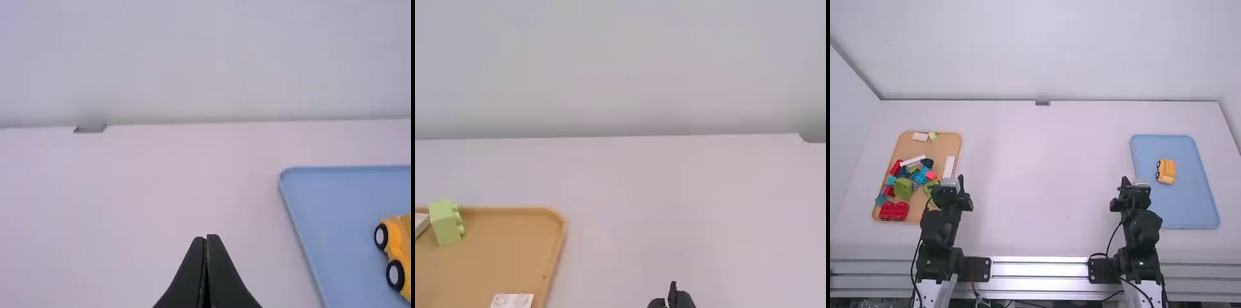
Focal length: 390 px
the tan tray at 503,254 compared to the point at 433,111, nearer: the tan tray at 503,254
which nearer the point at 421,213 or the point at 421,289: the point at 421,289
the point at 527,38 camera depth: 54.2 centimeters
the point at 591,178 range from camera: 48.0 centimeters
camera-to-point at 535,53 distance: 55.0 centimeters
